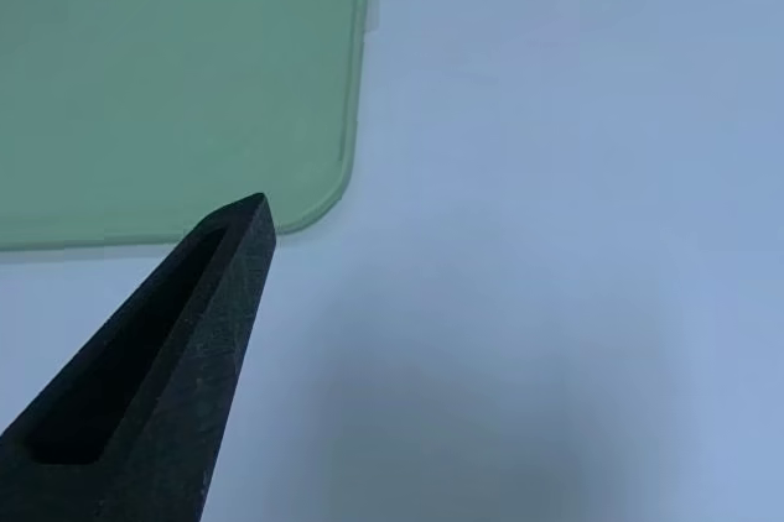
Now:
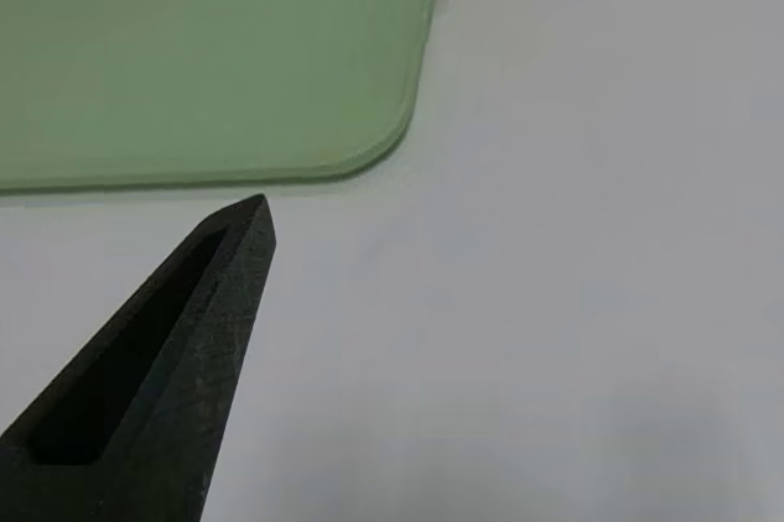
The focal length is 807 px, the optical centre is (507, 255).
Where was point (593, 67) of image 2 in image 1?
[527, 97]
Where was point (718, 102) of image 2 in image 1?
[648, 138]
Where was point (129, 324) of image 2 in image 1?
on the gripper
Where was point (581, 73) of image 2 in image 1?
[515, 104]
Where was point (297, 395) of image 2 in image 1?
[270, 461]
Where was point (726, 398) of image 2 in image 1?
[650, 456]
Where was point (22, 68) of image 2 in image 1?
out of view
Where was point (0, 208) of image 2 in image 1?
out of view
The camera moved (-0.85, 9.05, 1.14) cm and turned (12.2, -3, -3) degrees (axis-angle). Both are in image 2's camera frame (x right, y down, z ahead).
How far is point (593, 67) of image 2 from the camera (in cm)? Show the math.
Same point in image 1: (527, 97)
Lens distortion: small
Without the rotation = (527, 97) rotated by (-12.2, 3, 3) degrees = (572, 273)
Disparity in y = 273 - 67 = 206 px
Pixels from centre = 273 - 255 = 18 px
Depth = (focal length * move down - pixels from centre * move ahead) / disparity = (807 * 9.05 - 18 * 1.14) / 206 = (7303.35 - 20.52) / 206 = 7282.83 / 206 = 35.4 cm
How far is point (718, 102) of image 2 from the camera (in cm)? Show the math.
Same point in image 1: (648, 138)
Lens distortion: small
Without the rotation = (648, 138) rotated by (-12.2, 3, 3) degrees = (692, 319)
Disparity in y = 319 - 102 = 217 px
Pixels from centre = 319 - 255 = 64 px
Depth = (focal length * move down - pixels from centre * move ahead) / disparity = (807 * 9.05 - 64 * 1.14) / 217 = (7303.35 - 72.96) / 217 = 7230.39 / 217 = 33.3 cm
